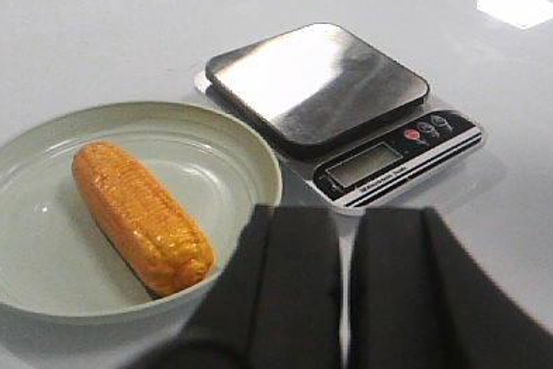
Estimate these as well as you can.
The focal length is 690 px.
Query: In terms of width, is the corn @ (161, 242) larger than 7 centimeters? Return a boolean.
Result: false
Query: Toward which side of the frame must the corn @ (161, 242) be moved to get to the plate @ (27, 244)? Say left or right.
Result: left
